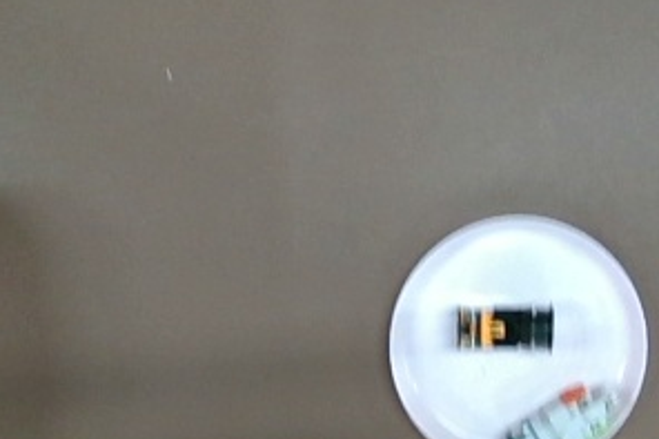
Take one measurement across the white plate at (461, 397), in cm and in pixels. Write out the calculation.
Physical size: about 18.5 cm
Edges: (390, 346), (646, 346)
Apparent size = 646 - 390 = 256 px
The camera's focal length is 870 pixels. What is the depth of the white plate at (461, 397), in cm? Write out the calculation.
Distance from the camera = focal length * physical size / apparent size = 870 * 18.5 / 256 = 62.9 cm
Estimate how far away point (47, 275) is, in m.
0.643
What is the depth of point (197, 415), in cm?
64.4
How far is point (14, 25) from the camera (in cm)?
63.6
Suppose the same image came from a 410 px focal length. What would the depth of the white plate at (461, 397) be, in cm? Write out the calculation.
Distance from the camera = focal length * physical size / apparent size = 410 * 18.5 / 256 = 29.6 cm
